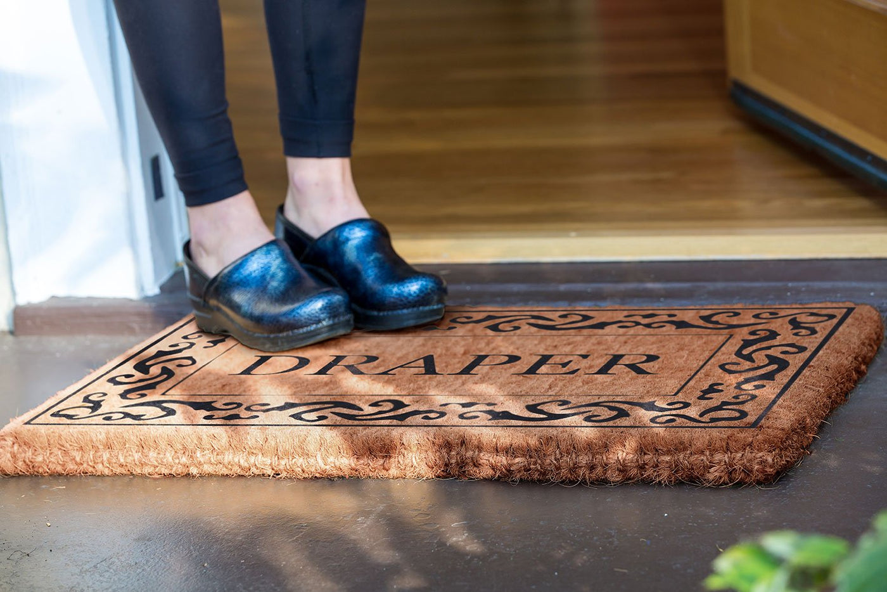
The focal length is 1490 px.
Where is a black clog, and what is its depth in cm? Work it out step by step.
Position in the image: (368, 273)
Opposite edges: (276, 218), (441, 316)
Size in the image = sqrt((441 - 276)^2 + (316 - 218)^2) = 192 px
True size ≈ 20.0 cm
Depth = focal length * true size / size in the image = 1490 * 20.0 / 192 = 155.2 cm
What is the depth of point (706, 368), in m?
1.396
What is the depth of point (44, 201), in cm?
172.5
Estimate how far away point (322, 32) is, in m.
1.553
